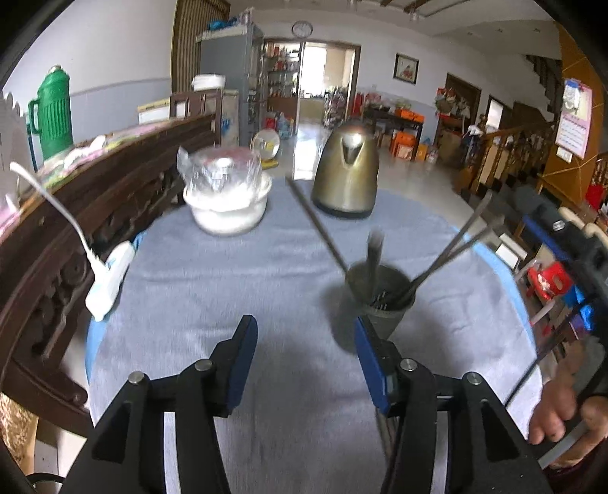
Would you say the surface at 350,359 is behind the surface at 312,230, depth-wise, from the camera's view? Return a boolean.
=> False
Let me know the depth of the surface at 439,371. I need it in m. Roughly is fine. Just the number.
=> 0.26
Order the surface at 228,406 and the grey tablecloth at 236,274 by distance to the camera: which is closest? It may not be in the frame, in which case answer none.
=> surface at 228,406
Need the closer of the surface at 221,177 and the grey metal utensil cup to the camera. It may not be in the frame, in which case answer none.
=> grey metal utensil cup
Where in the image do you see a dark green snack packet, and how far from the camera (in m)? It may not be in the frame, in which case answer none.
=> none
Let me know whether the white plug strip is farther from the camera than 0.17 m. Return a boolean. It may not be in the frame, in which case answer none.
=> True
